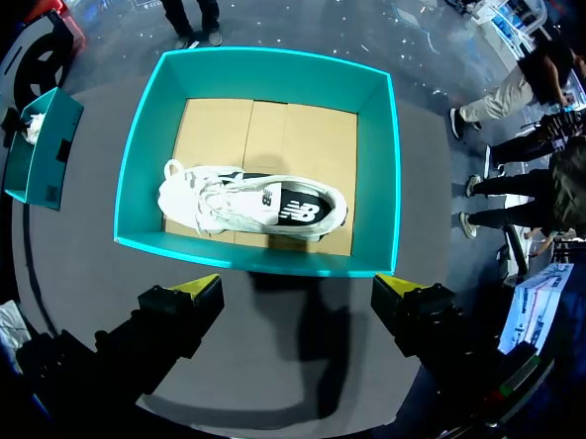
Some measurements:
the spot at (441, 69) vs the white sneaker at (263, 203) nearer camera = The white sneaker at (263, 203)
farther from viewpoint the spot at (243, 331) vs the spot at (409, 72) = The spot at (409, 72)
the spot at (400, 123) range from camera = 40.4 cm
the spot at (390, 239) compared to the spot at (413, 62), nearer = The spot at (390, 239)
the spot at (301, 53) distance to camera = 23.4 cm
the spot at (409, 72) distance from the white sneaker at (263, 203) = 194.9 cm
